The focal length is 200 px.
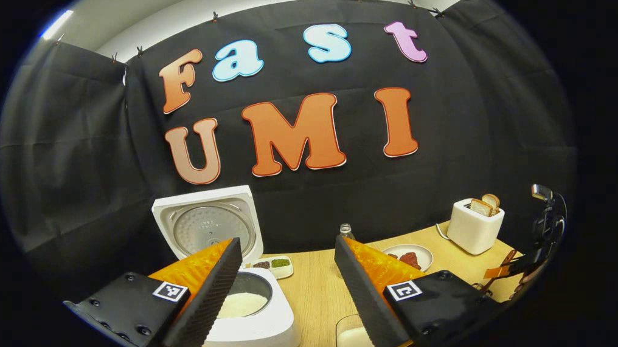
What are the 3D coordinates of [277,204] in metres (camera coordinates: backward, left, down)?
(-0.774, 0.128, 0.145)

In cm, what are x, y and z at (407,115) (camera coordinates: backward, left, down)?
(-64.7, -38.6, -24.3)

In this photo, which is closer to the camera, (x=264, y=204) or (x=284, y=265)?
(x=284, y=265)

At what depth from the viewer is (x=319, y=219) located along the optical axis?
0.77m

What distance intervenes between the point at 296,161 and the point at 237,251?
59.9cm

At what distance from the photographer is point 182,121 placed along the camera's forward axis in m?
0.75

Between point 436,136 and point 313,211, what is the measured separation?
60.9 centimetres

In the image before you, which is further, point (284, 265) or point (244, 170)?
point (244, 170)

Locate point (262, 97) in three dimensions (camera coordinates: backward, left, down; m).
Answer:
(-0.692, 0.177, -0.339)

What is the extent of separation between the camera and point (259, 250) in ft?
1.50

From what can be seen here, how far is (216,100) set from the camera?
71.4 cm

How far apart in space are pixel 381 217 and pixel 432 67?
29.93 inches

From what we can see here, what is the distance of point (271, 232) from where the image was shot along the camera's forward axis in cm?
80.0

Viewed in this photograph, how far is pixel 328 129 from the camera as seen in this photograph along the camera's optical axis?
0.68m

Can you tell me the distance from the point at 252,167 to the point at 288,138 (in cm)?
19.9

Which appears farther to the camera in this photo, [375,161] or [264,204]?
[264,204]

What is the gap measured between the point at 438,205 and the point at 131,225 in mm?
1418

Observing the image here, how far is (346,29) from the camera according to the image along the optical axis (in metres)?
0.60

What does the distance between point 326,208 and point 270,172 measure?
0.27 metres

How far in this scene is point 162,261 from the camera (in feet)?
2.41

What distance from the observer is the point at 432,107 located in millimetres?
630
